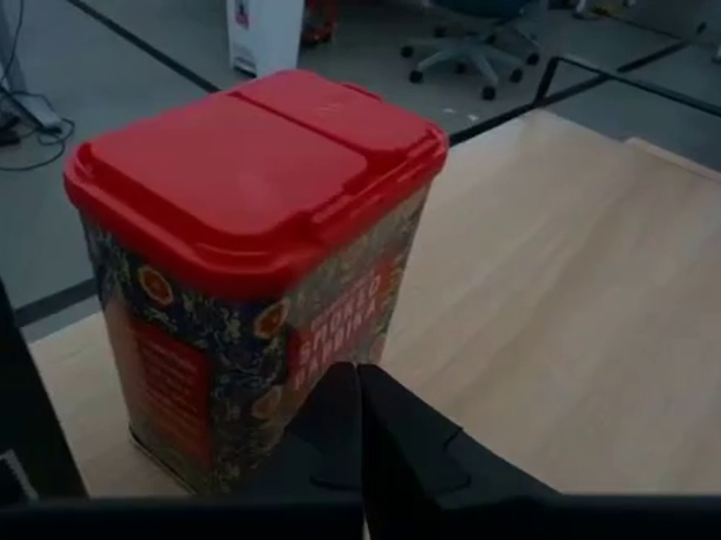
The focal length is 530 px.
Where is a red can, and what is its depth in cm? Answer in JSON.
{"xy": [249, 197], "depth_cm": 8.0}
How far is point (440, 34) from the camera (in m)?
3.172
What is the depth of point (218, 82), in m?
2.556
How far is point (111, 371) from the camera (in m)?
0.151
